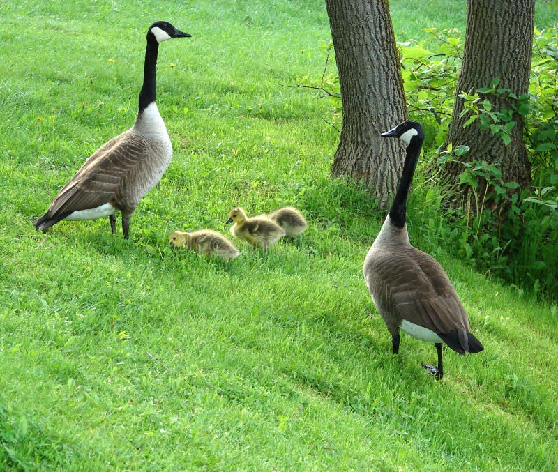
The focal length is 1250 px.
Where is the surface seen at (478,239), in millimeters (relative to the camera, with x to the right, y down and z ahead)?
(2732, 48, 17141)

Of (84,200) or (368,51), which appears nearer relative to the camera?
(84,200)

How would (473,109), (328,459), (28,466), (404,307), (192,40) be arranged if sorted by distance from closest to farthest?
1. (28,466)
2. (328,459)
3. (404,307)
4. (473,109)
5. (192,40)

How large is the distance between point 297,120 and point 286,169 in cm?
414

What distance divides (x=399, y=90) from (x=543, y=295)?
11.0ft

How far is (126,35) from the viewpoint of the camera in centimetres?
2794

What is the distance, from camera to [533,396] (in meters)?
11.8

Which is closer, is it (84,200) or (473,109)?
(84,200)

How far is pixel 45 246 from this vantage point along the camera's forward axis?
39.0 feet

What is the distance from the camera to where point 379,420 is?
9.83m

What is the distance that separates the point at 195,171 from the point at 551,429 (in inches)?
275

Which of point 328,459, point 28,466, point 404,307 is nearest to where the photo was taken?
point 28,466

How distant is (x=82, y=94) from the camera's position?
794 inches

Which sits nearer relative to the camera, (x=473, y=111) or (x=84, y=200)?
(x=84, y=200)

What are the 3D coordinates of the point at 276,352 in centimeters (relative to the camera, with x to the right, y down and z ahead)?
(-2, 98, 1053)

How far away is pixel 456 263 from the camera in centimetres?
1630

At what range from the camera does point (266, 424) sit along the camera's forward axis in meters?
8.60

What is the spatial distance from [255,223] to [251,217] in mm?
670

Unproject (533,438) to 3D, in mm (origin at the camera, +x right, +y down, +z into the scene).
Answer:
(2170, 1733, 10703)

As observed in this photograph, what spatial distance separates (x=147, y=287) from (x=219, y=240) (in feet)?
5.53

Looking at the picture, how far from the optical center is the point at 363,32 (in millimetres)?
16172

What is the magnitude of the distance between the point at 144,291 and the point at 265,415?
2.50 m

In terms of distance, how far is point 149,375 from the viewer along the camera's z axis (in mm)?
8883
